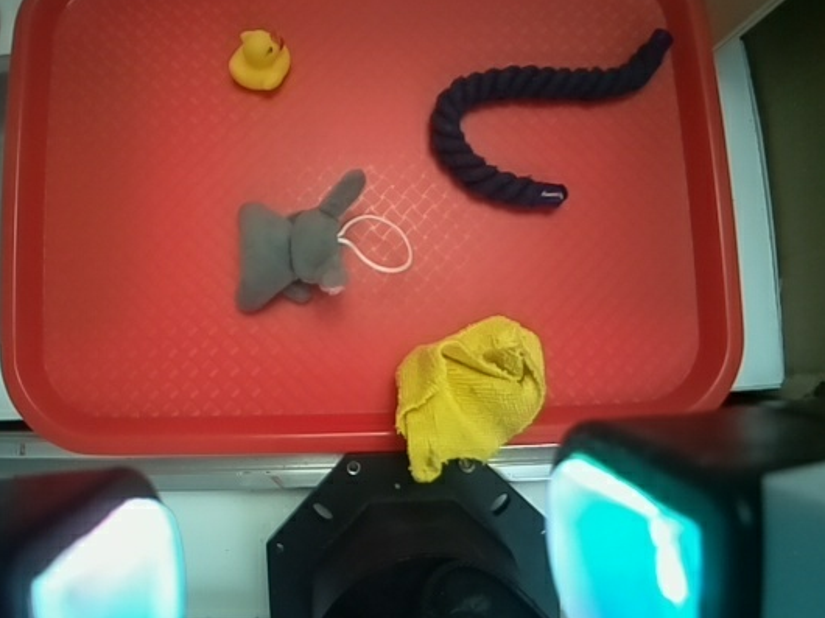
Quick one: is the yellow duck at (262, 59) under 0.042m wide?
yes

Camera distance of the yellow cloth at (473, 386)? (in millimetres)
It's about 245mm away.

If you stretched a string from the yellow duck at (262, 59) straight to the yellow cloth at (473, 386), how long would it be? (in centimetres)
Around 21.2cm, point to point.

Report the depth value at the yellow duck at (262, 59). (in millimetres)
It's about 283mm away.

